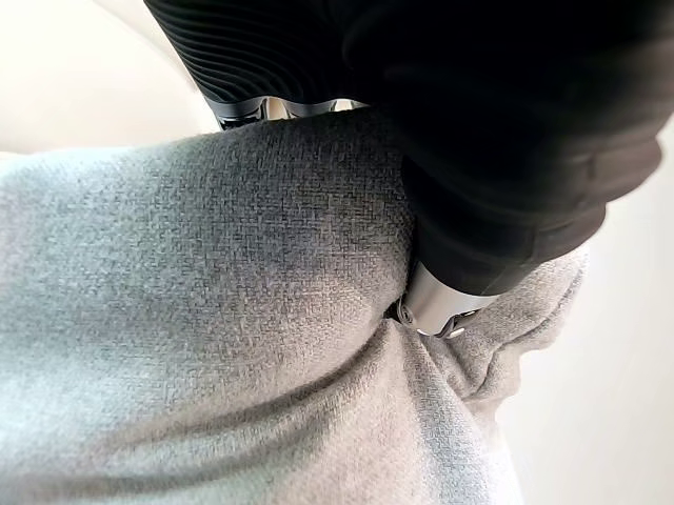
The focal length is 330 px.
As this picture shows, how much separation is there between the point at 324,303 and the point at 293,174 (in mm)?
27

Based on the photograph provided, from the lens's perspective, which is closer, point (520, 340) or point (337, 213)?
point (337, 213)

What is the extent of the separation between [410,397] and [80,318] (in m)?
0.10

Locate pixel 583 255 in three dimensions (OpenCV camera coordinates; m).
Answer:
(0.069, -0.005, 0.095)

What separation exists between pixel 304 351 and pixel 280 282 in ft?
0.06

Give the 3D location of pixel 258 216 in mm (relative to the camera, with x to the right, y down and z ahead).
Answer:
(-17, -11, 66)

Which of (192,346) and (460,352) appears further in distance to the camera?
(460,352)

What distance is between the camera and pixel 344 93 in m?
0.07

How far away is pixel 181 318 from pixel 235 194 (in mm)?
33

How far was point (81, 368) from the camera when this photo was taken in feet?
0.29

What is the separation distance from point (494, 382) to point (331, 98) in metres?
0.11

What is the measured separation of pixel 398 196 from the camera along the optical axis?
66 millimetres

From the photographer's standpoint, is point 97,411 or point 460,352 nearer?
point 97,411

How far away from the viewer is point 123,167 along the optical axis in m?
0.08

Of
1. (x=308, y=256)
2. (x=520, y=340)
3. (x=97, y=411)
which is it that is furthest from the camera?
(x=520, y=340)

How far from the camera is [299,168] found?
0.221 feet

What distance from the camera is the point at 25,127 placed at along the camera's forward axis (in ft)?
1.05

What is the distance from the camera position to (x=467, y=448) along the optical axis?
10.8 cm

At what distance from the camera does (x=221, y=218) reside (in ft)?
0.22

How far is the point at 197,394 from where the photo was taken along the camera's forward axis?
8.1 centimetres

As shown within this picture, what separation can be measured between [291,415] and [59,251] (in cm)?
7.0

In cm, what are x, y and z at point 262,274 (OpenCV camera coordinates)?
(-1.7, 0.1, 6.7)

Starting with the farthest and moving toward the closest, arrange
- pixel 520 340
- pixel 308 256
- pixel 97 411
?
pixel 520 340
pixel 97 411
pixel 308 256
